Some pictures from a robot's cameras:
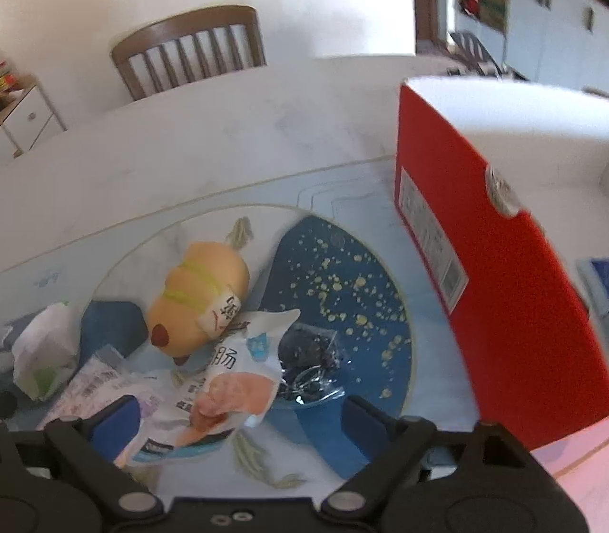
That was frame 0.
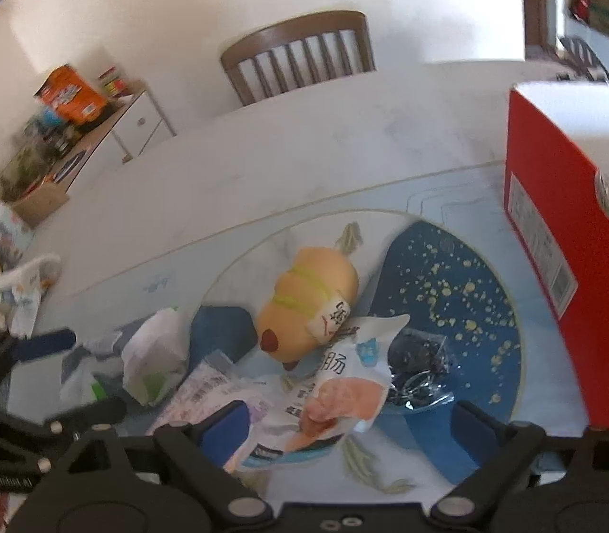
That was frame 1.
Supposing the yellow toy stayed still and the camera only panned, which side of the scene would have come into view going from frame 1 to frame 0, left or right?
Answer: Right.
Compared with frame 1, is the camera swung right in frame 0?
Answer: Yes.
